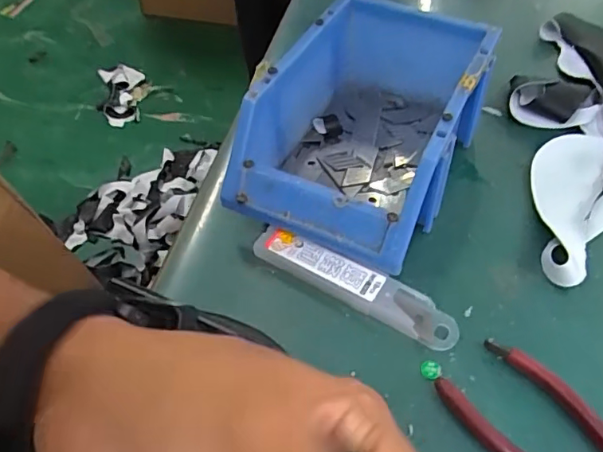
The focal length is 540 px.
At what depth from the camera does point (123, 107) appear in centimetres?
152.8

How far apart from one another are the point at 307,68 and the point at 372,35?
6.4 cm

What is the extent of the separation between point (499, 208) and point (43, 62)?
1.684 meters

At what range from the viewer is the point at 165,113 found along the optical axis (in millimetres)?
1536

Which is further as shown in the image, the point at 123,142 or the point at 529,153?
the point at 123,142

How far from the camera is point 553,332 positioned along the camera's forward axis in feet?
0.998

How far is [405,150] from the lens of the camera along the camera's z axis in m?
0.390

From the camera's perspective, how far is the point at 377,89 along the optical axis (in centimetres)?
42.6

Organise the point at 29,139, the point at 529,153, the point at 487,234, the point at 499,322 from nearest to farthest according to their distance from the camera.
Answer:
the point at 499,322 → the point at 487,234 → the point at 529,153 → the point at 29,139

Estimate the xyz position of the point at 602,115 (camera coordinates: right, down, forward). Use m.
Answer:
(0.228, -0.083, 0.399)

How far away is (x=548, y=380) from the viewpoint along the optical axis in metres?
0.276

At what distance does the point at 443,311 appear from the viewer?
31.1 cm

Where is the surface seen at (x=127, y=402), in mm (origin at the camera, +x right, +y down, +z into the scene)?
(-45, 46, 147)

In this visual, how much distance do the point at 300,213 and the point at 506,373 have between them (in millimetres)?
142

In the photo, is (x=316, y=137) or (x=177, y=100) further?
(x=177, y=100)

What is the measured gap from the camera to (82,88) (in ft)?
5.173

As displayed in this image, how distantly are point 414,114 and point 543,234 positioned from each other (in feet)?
0.445

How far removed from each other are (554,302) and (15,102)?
5.355 ft

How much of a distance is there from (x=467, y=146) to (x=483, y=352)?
0.160 m

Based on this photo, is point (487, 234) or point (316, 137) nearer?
point (487, 234)

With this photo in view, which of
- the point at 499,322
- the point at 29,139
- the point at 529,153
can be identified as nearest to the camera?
the point at 499,322

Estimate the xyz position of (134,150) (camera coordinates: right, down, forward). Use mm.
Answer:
(-458, -210, 1507)

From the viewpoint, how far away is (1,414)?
16.8 cm
